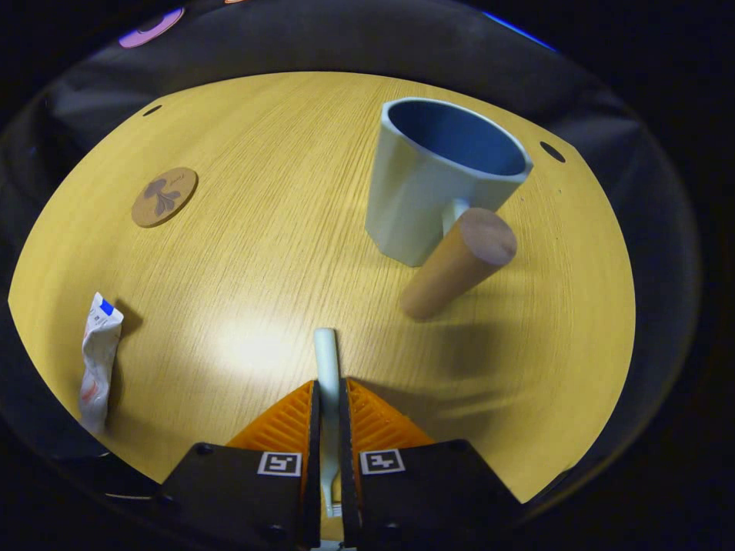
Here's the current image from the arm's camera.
Operator: Depth-wise, the round wooden handle at (459, 265) or the spot at (182, 141): which comes first?
Robot: The round wooden handle at (459, 265), I think.
Operator: Is distance camera to the wooden desktop at (266, 253) smaller than 10 inches? (Y/N)
Robot: Y
Operator: Find the distance between the spot at (345, 237) and the camera. In inches, please.
Robot: The spot at (345, 237) sits about 6.7 inches away.
Operator: What's the z-distance of the pale blue cup at (428, 192) from the camera? In inches, please.
Robot: Its depth is about 3.9 inches.
Operator: Camera-to-round brown coaster at (164, 196) range? In inches, please.
Robot: Depth: 6.5 inches.
Operator: Estimate the camera's range to the pale toothbrush at (326, 352). In inches, please.
Robot: About 5.4 inches from the camera.
Operator: The spot at (209, 332): less than 4 inches from camera? (Y/N)
Robot: N
